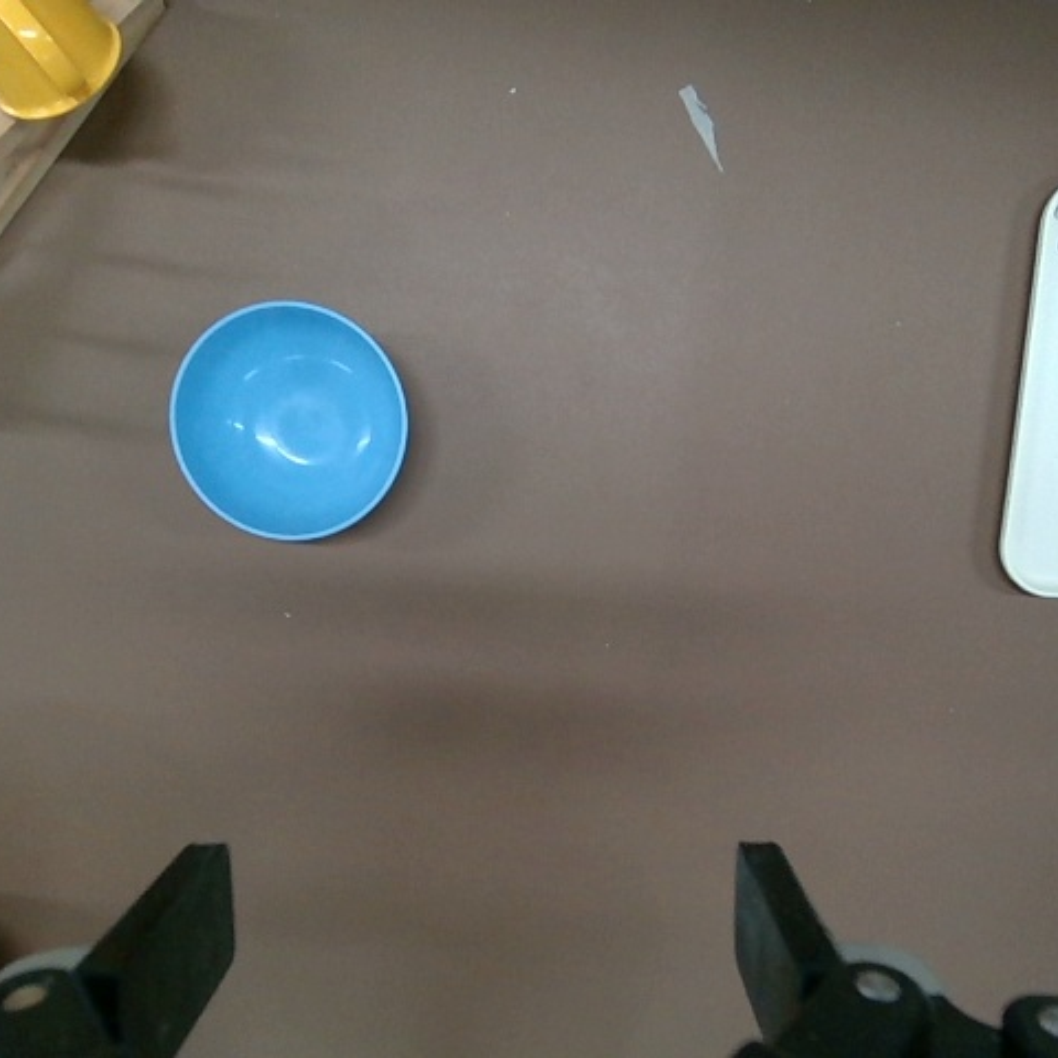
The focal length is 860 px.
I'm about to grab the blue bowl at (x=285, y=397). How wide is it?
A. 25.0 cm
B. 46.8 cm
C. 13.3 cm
C

